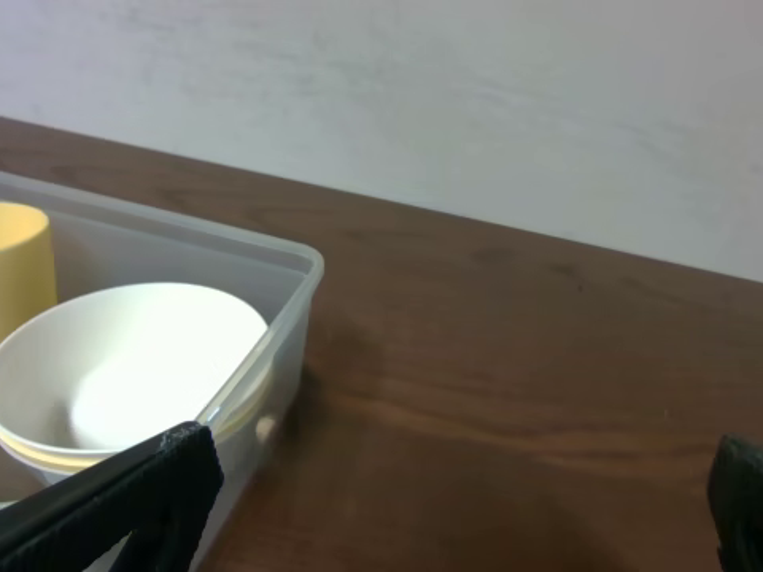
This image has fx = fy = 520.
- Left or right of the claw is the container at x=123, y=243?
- The answer is left.
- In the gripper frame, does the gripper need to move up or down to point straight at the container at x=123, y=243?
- It's down in the gripper's frame.
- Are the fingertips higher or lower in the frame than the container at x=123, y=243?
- In the frame, the fingertips appear lower than the container at x=123, y=243.
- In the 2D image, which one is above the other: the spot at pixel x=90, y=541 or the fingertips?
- In the 2D image, the fingertips are above the spot at pixel x=90, y=541.
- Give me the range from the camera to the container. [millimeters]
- The depth is 299 mm.
